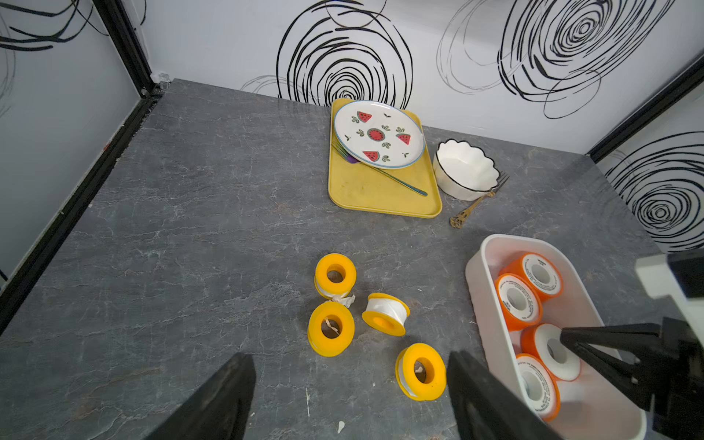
Determine if the gold fork @ <458, 220> is positioned left of the end effector.
(1) No (2) Yes
(1)
left or right for the orange sealing tape spool @ <521, 307>
(1) right (2) left
(1)
What forward distance along the approach axis separates the fingertips from the orange sealing tape spool @ <521, 307>?
(1) 7.8 inches (2) 13.2 inches
(1)
Tell me how much farther the gripper must advance to line up with the gold fork @ <458, 220>.
(1) 3.3 inches (2) 14.3 inches (3) 6.8 inches
(2)
